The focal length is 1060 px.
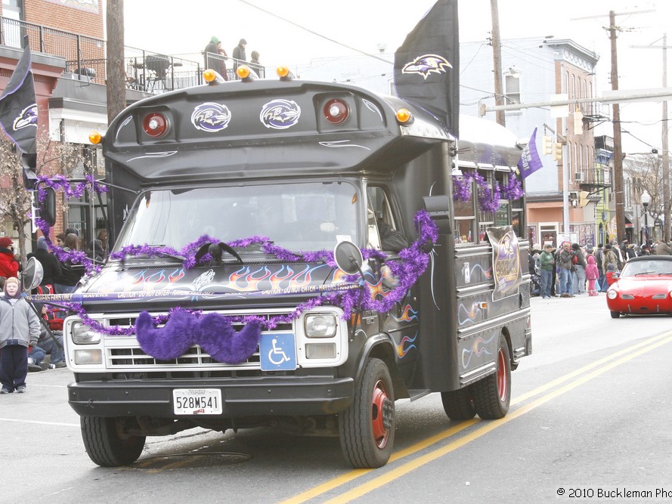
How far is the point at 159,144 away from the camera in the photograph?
8.26 meters

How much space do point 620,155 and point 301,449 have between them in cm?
3571

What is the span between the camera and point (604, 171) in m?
64.6

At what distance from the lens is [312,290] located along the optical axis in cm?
699

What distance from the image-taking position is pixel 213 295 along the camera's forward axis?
7.15 meters

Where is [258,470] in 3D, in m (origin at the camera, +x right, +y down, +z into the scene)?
(-0.57, 1.60, 7.76)

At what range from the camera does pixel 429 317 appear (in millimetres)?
8555

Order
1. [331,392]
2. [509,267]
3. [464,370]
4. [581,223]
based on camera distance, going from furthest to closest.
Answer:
[581,223] > [509,267] > [464,370] > [331,392]

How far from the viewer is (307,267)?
7.34m

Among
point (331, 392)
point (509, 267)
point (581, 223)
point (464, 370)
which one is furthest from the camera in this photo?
point (581, 223)

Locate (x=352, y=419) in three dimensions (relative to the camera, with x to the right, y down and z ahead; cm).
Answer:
(11, 116, 730)

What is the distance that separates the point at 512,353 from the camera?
10.8m

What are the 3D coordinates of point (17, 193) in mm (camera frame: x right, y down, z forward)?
(-6253, -1141, 20852)

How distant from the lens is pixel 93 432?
7864mm

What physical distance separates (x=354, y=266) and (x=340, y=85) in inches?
60.1

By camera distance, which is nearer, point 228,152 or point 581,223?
point 228,152

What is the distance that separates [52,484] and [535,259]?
90.2ft

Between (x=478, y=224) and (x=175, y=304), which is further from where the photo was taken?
(x=478, y=224)

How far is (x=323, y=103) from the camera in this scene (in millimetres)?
7919

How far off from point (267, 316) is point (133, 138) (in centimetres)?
215

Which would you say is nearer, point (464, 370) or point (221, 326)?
point (221, 326)

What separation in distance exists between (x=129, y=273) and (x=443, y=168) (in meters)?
2.67

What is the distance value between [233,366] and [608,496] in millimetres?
2600
